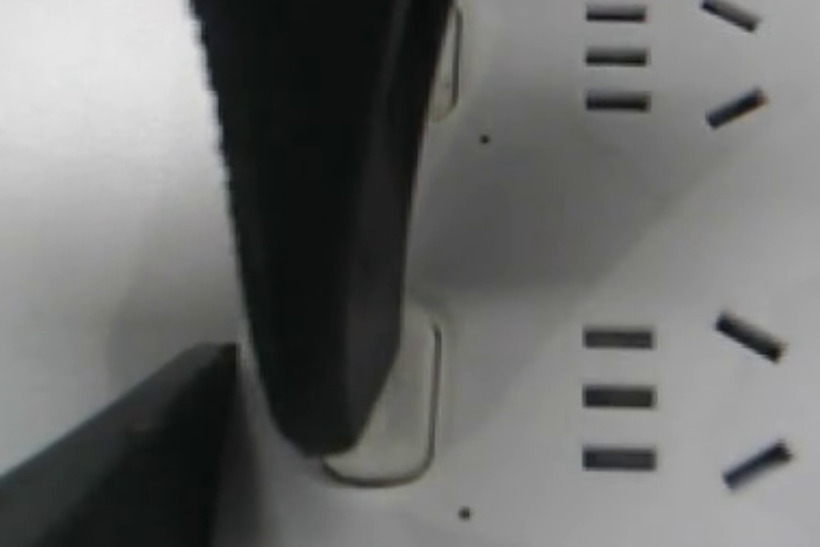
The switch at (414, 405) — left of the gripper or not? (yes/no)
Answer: yes
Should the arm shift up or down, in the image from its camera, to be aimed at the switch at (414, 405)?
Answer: up
